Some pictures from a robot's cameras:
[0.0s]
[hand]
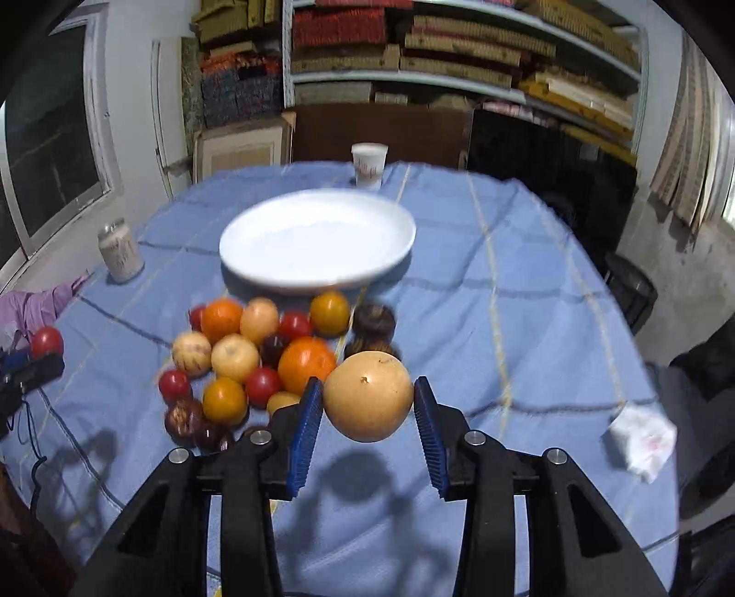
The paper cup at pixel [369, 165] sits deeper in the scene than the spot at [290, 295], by 20 centimeters.
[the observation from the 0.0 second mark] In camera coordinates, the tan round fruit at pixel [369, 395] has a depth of 11 centimeters.
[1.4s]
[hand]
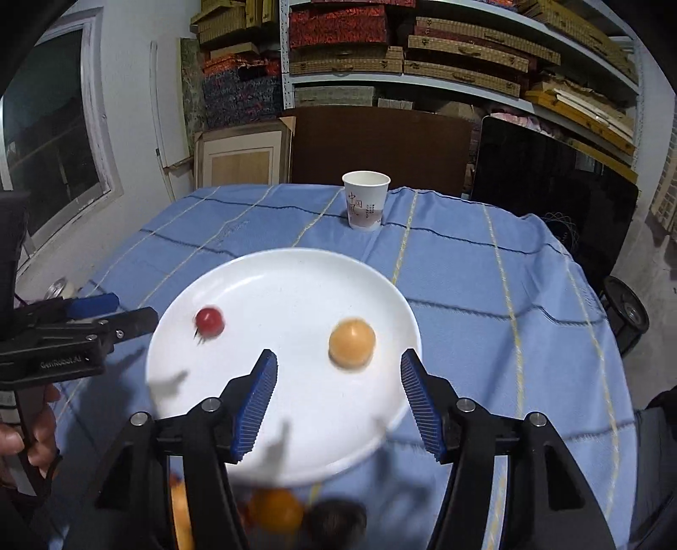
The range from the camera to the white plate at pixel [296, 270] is 31 centimeters.
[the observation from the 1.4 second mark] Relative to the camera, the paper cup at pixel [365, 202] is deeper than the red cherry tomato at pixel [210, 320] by 13 centimeters.
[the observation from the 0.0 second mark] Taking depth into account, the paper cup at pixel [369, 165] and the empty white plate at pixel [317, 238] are 23 centimeters apart.
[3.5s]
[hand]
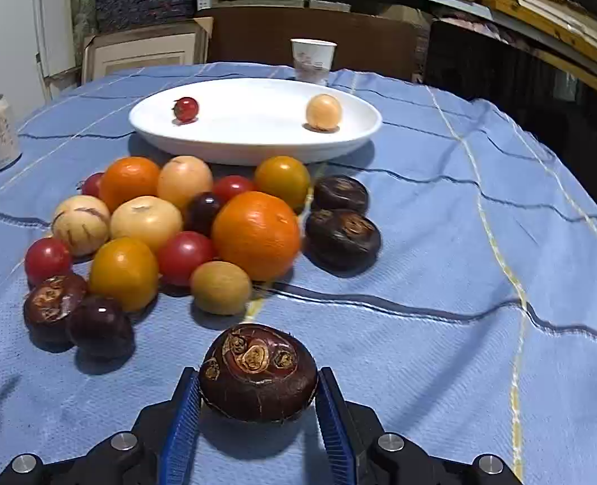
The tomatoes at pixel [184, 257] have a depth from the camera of 17 centimeters.
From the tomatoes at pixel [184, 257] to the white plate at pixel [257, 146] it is 11 centimeters.
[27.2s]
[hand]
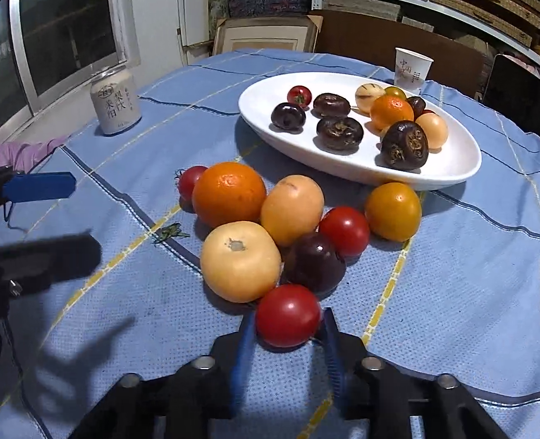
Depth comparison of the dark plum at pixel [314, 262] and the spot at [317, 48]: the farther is the spot at [317, 48].
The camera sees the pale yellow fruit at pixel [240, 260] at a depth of 12 centimeters.
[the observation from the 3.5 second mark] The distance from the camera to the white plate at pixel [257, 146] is 24 centimeters.
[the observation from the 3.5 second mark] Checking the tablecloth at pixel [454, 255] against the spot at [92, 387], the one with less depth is the spot at [92, 387].
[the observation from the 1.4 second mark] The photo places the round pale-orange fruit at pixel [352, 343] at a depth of 21 centimeters.
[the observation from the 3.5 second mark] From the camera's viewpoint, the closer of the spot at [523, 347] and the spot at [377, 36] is the spot at [523, 347].
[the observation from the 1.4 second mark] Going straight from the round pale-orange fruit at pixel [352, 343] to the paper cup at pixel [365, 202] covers 24 centimeters.
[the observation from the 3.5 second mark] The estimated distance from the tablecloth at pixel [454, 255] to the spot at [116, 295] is 21 centimeters.
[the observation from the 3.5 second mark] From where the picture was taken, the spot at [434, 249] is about 22 centimeters away.
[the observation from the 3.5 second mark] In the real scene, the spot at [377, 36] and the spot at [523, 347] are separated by 135 centimeters, point to point.
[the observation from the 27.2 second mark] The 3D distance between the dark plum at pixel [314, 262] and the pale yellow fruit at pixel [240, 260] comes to 4 centimeters.
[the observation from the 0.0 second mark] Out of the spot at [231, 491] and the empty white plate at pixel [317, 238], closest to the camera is the spot at [231, 491].
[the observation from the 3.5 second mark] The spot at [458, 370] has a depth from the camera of 14 centimeters.
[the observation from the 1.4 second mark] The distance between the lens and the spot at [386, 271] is 34 centimeters.
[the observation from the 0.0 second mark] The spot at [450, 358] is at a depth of 25 centimeters.
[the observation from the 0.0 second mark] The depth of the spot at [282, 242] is 37 centimeters.
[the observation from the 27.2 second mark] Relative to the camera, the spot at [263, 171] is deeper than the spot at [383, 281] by 7 centimeters.
